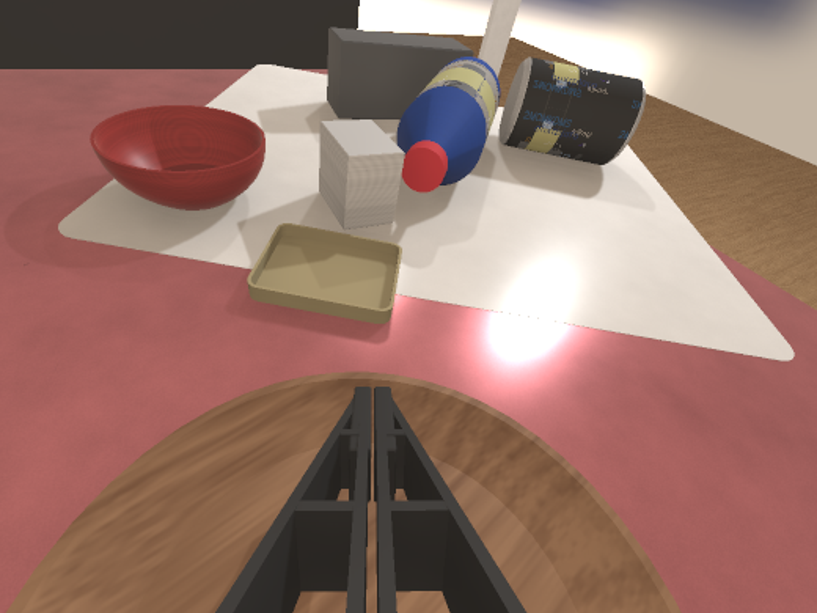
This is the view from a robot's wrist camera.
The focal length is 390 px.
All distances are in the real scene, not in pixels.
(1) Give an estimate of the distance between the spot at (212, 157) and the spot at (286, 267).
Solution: 0.131 meters.
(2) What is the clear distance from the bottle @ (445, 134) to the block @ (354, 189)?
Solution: 0.008 meters.
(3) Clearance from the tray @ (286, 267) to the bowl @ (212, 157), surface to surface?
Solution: 0.035 meters.
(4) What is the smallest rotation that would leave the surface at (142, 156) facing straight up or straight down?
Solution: 50°.
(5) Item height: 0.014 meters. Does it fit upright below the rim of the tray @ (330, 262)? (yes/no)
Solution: No.
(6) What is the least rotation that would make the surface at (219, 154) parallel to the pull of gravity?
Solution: 44°.
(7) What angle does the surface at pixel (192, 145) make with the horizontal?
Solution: 51°.
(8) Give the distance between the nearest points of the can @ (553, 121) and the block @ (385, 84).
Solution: 0.045 meters.
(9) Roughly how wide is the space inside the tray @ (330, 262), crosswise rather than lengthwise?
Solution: 0.058 meters.
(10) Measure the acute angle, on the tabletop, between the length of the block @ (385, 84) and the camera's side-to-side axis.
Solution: 21°.
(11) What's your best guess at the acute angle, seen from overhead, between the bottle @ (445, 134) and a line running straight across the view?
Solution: 75°.
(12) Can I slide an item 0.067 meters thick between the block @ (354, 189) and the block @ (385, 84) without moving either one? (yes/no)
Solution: Yes.
